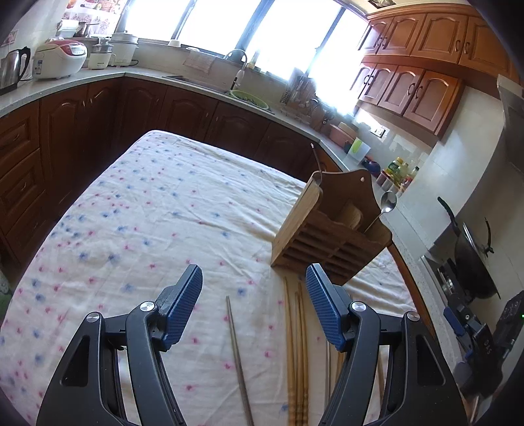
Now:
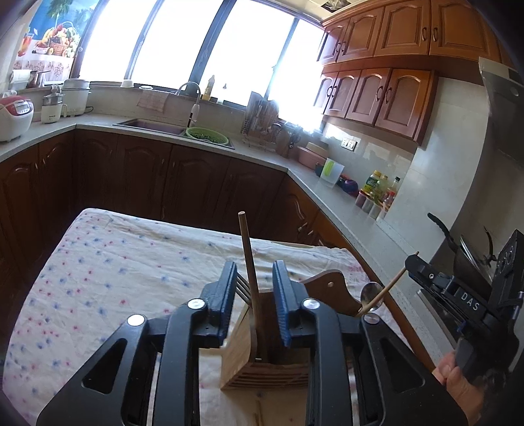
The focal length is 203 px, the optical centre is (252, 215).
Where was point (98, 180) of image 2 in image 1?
[140, 125]
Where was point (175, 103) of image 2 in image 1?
[221, 66]
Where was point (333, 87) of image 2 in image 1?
[370, 77]
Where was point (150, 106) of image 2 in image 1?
[196, 66]
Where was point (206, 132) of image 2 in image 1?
[249, 96]
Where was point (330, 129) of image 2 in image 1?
[362, 114]
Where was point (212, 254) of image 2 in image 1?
[263, 178]
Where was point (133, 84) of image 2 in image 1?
[180, 44]
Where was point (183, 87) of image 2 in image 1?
[230, 54]
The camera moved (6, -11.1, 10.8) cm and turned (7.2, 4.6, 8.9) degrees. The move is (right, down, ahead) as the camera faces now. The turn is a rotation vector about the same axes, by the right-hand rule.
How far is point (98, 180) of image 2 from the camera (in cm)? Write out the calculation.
In image 1: (140, 125)
Lens distortion: too large to triangulate
Estimated depth ≈ 101.0 cm
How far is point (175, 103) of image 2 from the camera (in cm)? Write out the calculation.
In image 1: (221, 66)
Lens distortion: too large to triangulate
Estimated depth ≈ 133.8 cm
